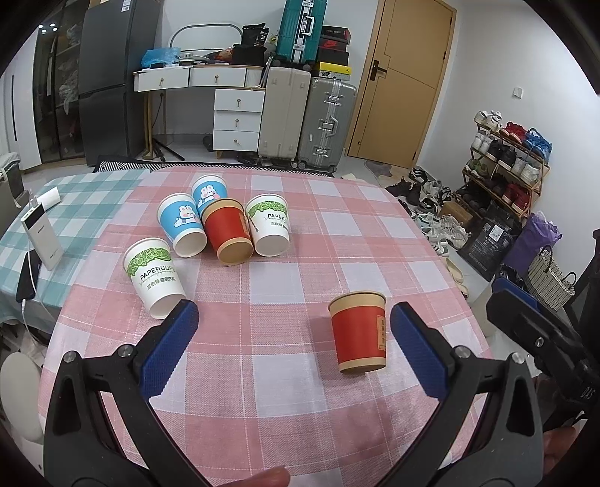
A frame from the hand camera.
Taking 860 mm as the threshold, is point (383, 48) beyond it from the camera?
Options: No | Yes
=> Yes
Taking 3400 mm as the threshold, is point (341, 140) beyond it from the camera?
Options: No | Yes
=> No
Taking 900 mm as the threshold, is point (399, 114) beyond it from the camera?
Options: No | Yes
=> Yes
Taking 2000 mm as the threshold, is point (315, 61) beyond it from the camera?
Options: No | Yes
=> No
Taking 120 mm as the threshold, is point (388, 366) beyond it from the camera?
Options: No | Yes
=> Yes
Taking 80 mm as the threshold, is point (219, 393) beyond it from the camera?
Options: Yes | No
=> Yes
